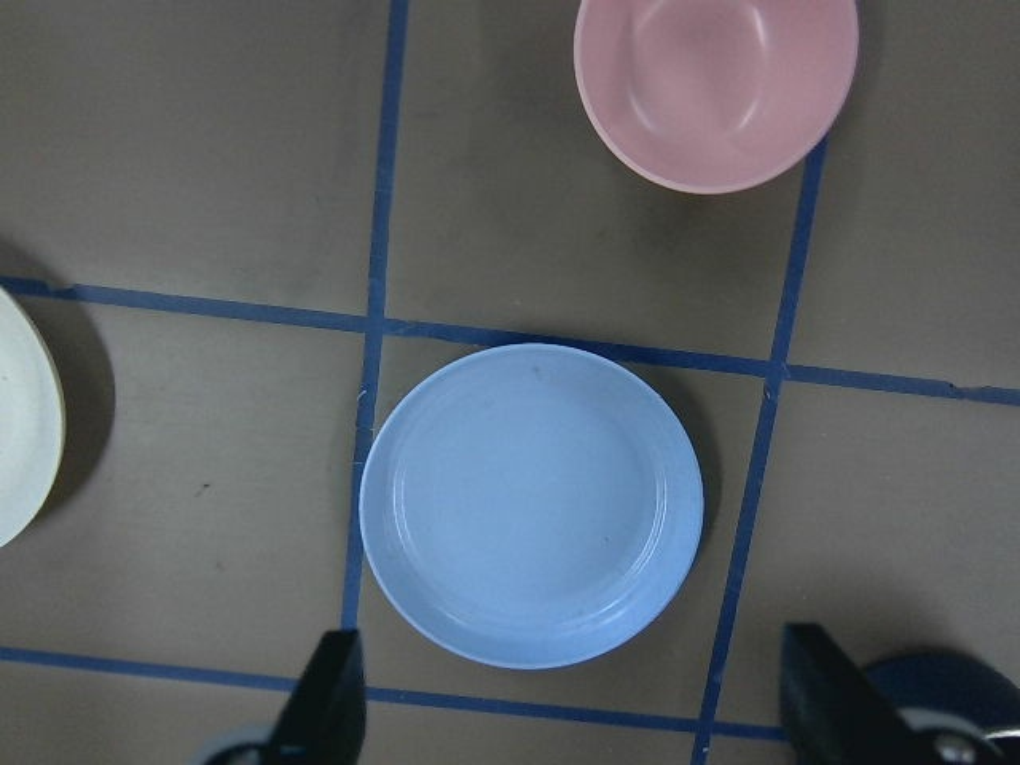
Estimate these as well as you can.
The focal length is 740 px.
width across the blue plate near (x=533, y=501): 20 centimeters
